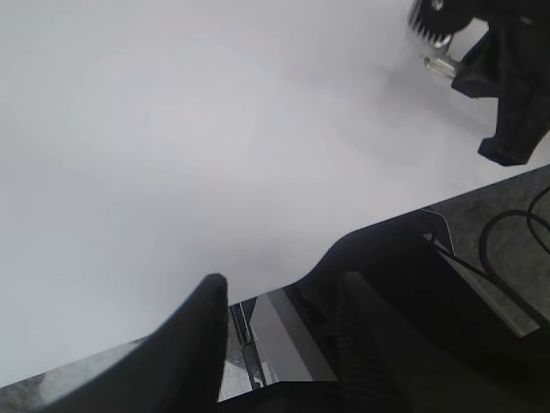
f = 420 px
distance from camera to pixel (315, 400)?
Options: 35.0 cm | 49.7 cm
35.0 cm
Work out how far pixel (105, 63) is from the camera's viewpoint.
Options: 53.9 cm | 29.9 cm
29.9 cm
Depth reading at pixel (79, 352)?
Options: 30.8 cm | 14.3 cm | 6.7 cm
30.8 cm
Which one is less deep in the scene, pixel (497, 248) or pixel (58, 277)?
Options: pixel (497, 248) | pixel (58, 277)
pixel (58, 277)
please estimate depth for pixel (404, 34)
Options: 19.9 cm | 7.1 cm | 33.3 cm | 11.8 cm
33.3 cm
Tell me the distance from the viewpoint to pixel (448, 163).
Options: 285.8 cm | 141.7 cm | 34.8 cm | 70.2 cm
34.8 cm
